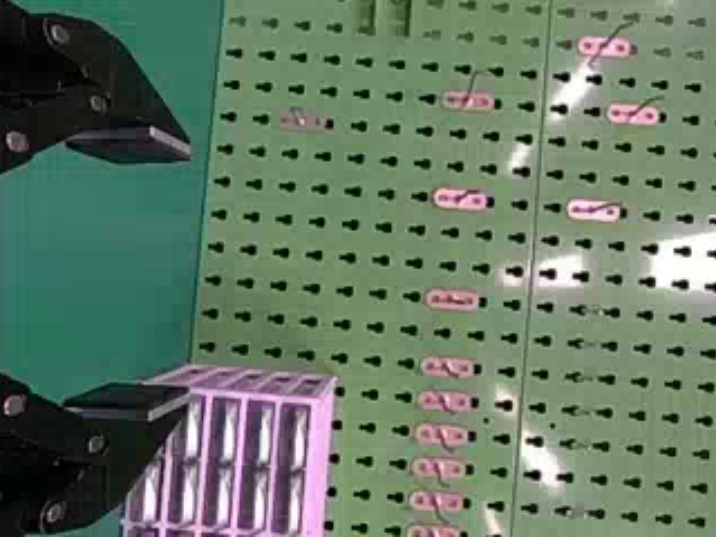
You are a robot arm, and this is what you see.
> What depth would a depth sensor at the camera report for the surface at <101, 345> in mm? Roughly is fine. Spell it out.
Five hundred twenty-three millimetres.
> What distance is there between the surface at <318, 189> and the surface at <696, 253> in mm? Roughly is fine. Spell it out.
Five hundred eighty-one millimetres.
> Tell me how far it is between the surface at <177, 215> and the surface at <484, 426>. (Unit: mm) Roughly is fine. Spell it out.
Five hundred twenty-six millimetres.
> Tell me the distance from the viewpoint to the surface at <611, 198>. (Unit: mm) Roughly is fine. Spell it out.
Six hundred ninety-three millimetres.
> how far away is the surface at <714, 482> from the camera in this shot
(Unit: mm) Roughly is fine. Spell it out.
Six hundred sixty-eight millimetres.
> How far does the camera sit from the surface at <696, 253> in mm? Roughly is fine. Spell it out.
Six hundred eighty millimetres.
